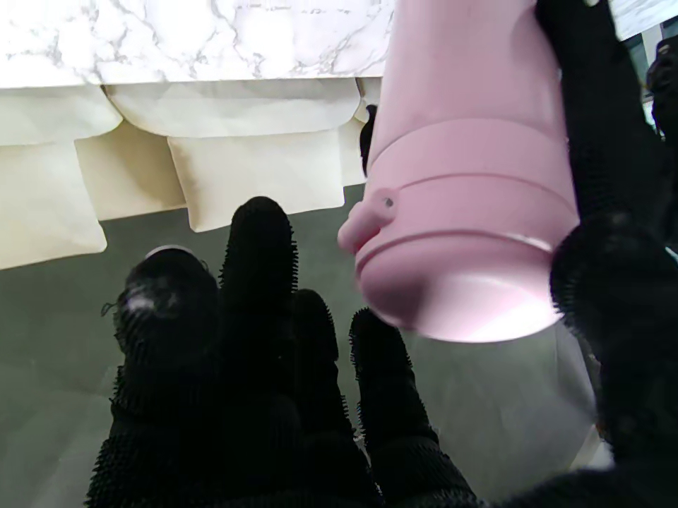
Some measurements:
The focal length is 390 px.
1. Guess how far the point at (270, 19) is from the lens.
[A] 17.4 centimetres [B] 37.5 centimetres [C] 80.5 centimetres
[B] 37.5 centimetres
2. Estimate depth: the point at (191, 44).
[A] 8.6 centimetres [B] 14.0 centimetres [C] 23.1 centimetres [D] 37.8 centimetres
[D] 37.8 centimetres
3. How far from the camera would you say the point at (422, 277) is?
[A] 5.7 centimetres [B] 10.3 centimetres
[B] 10.3 centimetres
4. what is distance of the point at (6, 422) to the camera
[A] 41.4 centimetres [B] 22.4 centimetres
[A] 41.4 centimetres
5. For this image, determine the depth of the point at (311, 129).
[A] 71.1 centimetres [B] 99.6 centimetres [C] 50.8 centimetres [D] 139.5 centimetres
[A] 71.1 centimetres
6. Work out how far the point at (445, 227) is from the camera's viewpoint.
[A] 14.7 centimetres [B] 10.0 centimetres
[B] 10.0 centimetres
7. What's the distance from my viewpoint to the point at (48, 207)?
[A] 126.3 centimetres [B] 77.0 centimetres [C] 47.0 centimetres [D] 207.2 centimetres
[C] 47.0 centimetres
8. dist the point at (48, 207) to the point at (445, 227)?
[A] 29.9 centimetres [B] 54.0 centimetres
[B] 54.0 centimetres
